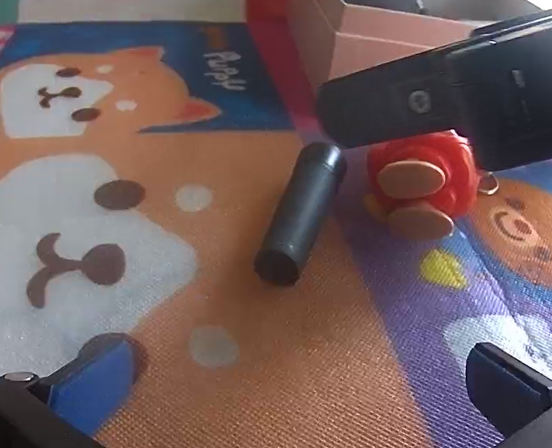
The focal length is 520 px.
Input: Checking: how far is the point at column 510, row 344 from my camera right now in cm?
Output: 17.8 centimetres
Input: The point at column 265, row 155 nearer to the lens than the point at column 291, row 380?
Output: no
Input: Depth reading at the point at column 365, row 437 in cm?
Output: 14.5 centimetres
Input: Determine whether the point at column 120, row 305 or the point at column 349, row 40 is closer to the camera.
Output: the point at column 120, row 305
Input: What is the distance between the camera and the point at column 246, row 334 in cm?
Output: 17.3 centimetres
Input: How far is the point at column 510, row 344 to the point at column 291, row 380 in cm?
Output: 8.4 centimetres
